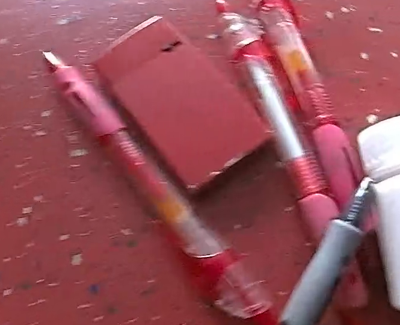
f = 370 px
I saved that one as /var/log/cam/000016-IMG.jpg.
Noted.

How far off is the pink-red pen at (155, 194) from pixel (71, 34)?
8.2 cm
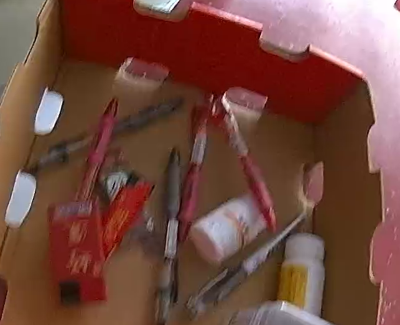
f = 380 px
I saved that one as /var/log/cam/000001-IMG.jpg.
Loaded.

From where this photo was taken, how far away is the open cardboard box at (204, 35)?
28.3 cm
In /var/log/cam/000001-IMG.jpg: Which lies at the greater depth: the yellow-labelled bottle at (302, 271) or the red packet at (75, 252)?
The yellow-labelled bottle
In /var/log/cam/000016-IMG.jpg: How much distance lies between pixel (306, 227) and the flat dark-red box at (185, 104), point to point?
5.7 cm
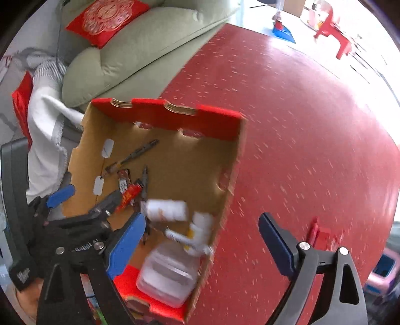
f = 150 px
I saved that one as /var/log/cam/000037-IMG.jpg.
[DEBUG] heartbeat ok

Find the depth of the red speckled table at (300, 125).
23.8 cm
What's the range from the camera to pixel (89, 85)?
44.3 cm
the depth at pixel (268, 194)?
23.3 cm
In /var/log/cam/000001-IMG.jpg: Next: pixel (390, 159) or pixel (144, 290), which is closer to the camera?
Pixel (144, 290)
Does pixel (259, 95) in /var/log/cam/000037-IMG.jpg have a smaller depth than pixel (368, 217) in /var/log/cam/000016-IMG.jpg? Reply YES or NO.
NO
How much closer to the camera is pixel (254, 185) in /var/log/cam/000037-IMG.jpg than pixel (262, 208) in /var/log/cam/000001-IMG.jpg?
4.4 cm
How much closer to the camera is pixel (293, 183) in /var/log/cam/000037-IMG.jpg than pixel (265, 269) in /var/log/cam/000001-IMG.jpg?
6.0 cm
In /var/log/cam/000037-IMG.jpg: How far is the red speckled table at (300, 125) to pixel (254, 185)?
14.7 cm
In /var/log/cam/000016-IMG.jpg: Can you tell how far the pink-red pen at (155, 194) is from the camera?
11.9 cm
